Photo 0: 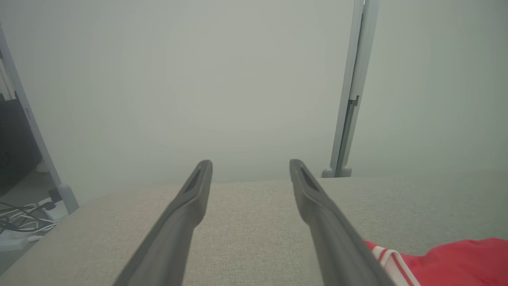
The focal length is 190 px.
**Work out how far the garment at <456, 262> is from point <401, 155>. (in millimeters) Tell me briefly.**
Around 667 millimeters, point to point.

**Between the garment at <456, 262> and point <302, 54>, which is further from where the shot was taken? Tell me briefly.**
Point <302, 54> is further.

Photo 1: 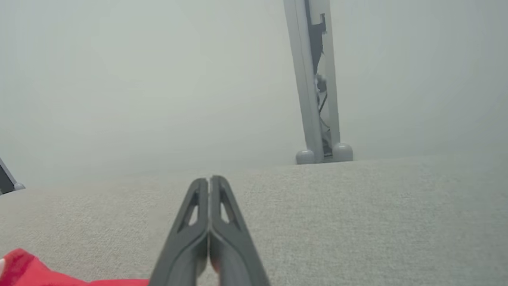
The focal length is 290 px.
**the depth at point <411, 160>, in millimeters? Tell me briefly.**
363 millimeters, roughly.

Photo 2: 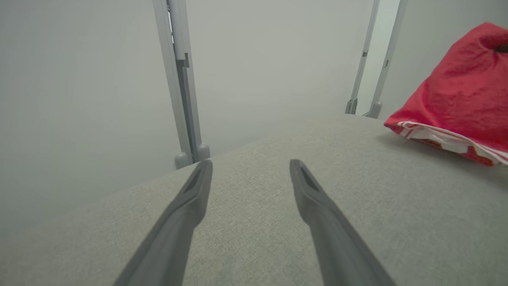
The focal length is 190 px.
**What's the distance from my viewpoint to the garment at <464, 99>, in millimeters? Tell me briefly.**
Looks like 267 millimeters.

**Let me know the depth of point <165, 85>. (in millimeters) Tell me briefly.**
I'd say 479 millimeters.

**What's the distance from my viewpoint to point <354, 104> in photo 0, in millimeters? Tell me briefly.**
Point <354, 104> in photo 0 sits about 662 millimeters away.

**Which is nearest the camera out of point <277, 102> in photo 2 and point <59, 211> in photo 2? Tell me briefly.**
Closer: point <59, 211> in photo 2

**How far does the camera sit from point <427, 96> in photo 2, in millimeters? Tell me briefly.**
Somewhere near 313 millimeters.

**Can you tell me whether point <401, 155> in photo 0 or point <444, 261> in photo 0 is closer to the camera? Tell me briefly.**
Should be point <444, 261> in photo 0.

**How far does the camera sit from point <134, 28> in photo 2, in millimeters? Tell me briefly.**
About 397 millimeters.

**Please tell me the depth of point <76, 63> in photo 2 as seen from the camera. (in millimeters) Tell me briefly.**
Approximately 351 millimeters.

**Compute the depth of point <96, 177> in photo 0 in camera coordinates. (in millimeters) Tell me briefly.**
About 641 millimeters from the camera.

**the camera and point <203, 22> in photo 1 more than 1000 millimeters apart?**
No

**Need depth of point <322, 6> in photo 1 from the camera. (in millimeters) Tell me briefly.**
Roughly 562 millimeters from the viewpoint.

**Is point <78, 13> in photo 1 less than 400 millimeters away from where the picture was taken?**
No

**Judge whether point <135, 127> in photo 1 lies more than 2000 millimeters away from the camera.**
No

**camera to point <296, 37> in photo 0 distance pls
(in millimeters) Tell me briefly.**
Approximately 564 millimeters.

